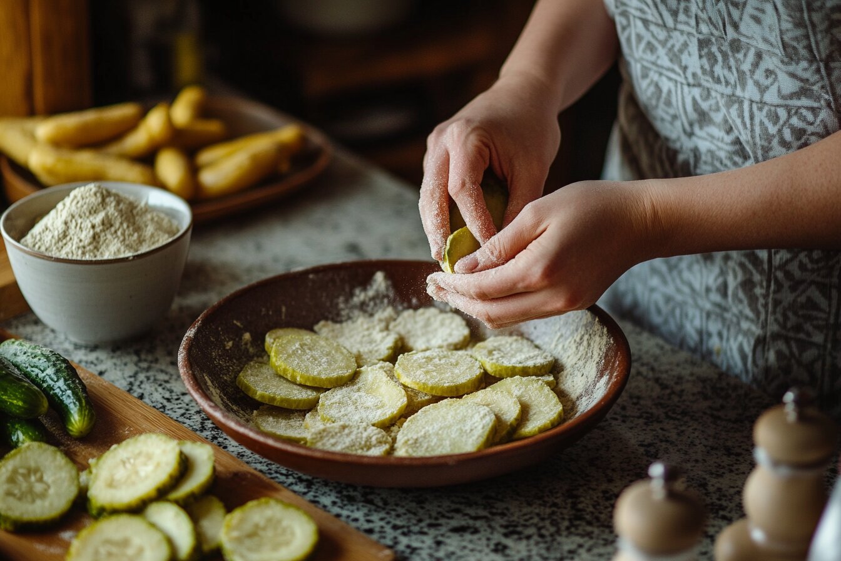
- What is the maximum extent of the floured zucchini slice seen at (x=447, y=429)? (Unit: inches) Just the number.
= 2.6
- 0.7 inches: is the shaker lid seen at (x=659, y=513) wider than that? (Y/N)
= Y
- Is it the shaker lid seen at (x=659, y=513) or the zucchini slice seen at (x=134, y=473) that's closer to the camera?
= shaker lid
- What distance is there between the zucchini slice seen at (x=134, y=473) and the shaker lid seen at (x=659, y=513)? (Unit: inches) Just the number.
= 13.2
- Estimate how far from the lens the floured zucchini slice seen at (x=447, y=429) is. (Unit: inches) Just the number.
= 32.5
